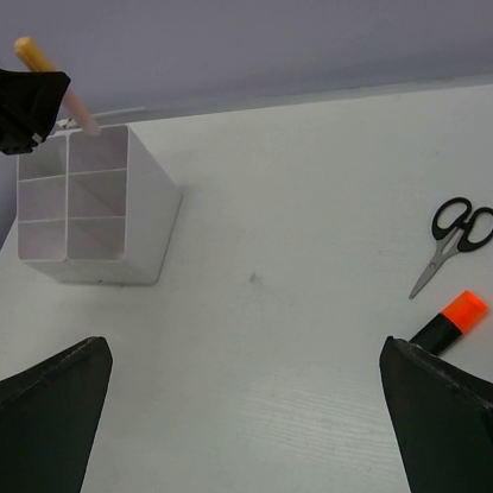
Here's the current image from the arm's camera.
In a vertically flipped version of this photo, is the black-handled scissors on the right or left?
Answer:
right
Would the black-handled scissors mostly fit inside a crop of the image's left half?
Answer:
no
